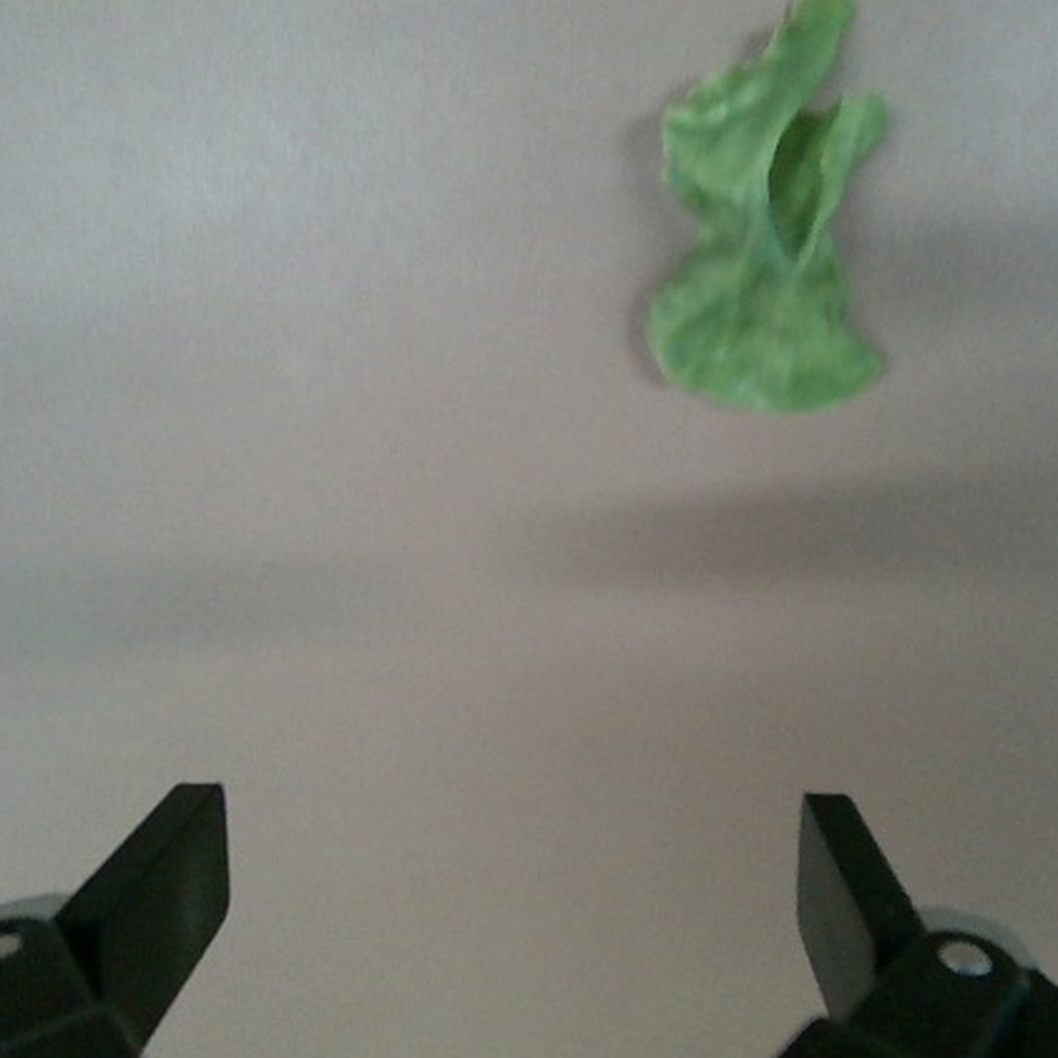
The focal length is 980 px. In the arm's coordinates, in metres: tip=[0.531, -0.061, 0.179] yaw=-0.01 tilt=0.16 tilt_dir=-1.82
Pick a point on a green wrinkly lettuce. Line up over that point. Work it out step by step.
Green wrinkly lettuce: at (745, 322)
Spot straight below the gripper: (565, 525)
Offset right in the image ≈ 0.058 m
Offset up in the image ≈ 0.072 m
Image right, in the arm's axes = (cos(yaw), sin(yaw)) = (cos(-0.01), sin(-0.01)) = (1.000, -0.010)
Image up, in the arm's axes = (-sin(yaw), cos(yaw)) = (0.010, 1.000)
Move = offset right × image right + offset up × image up = 0.058 × (1.000, -0.010) + 0.072 × (0.010, 1.000) = (0.059, 0.071) m
Target = tip + move = (0.531, -0.061) + (0.059, 0.071) = (0.590, 0.010) m
Distance to move = √(0.059² + 0.071²) = 0.092 m
Lined up before the move (within 0.02 m)? 0.092 ≥ 0.02, so no
